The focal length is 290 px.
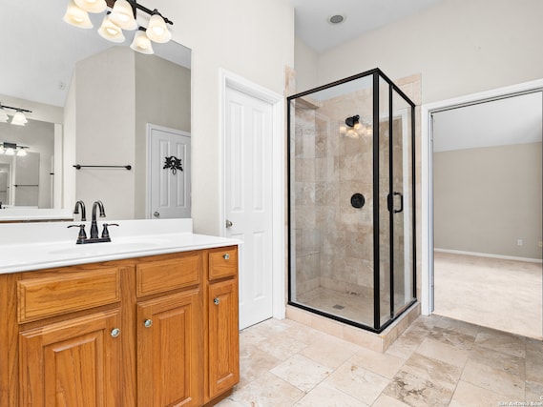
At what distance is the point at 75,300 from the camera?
1053 millimetres

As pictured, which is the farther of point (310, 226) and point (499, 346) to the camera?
point (310, 226)

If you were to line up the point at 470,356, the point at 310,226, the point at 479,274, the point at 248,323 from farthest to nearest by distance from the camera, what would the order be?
the point at 479,274
the point at 310,226
the point at 248,323
the point at 470,356

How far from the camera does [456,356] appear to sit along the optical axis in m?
2.02

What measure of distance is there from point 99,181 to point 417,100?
2.78 metres

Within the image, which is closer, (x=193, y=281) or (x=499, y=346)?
(x=193, y=281)

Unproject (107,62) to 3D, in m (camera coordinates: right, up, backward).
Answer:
(-0.95, 0.82, -1.70)

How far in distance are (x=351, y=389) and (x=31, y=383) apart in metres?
1.52

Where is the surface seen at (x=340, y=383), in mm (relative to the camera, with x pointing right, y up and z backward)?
(411, -1077, -1734)

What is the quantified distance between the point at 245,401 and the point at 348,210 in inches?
72.8

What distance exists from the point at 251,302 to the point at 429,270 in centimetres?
173

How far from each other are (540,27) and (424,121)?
1.00m

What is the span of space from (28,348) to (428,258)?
9.64 ft

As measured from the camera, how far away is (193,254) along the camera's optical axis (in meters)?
1.41

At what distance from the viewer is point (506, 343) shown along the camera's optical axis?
87.0 inches

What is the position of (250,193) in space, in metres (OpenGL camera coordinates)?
(-0.18, 0.08, -2.55)

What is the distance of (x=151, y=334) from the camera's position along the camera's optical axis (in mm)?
1248

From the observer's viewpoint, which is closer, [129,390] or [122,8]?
[129,390]

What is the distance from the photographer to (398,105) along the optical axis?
2547 millimetres

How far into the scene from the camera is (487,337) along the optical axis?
7.57 feet

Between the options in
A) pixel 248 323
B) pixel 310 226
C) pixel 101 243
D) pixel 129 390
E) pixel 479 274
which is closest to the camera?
pixel 129 390

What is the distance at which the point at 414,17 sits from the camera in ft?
9.37

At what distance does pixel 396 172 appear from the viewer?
2.45m
